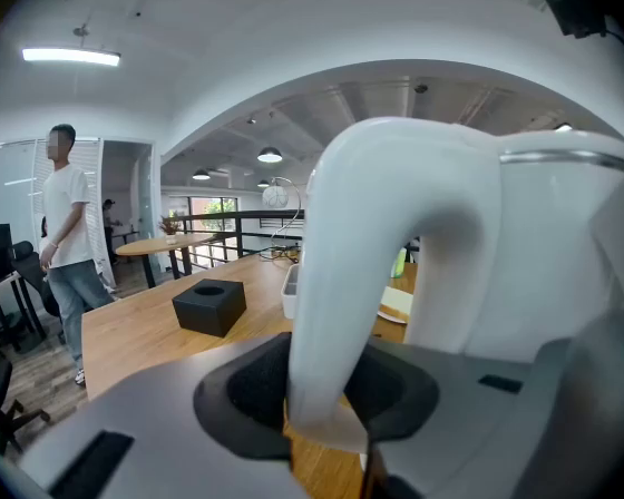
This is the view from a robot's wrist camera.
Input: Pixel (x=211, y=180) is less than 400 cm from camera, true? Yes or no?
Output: No.
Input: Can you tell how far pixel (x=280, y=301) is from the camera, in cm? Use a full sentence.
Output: Relative to the camera, pixel (x=280, y=301) sits at a depth of 42.8 cm.
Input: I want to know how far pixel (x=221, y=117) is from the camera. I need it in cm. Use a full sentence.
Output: The camera is separated from pixel (x=221, y=117) by 154.7 cm.
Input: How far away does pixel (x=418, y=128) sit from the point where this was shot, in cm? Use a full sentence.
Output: In camera coordinates, pixel (x=418, y=128) has a depth of 6.0 cm.
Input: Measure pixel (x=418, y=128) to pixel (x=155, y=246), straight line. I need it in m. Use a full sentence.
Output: Between pixel (x=418, y=128) and pixel (x=155, y=246), the distance is 1.712 m.
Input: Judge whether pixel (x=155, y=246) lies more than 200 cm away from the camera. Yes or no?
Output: No.
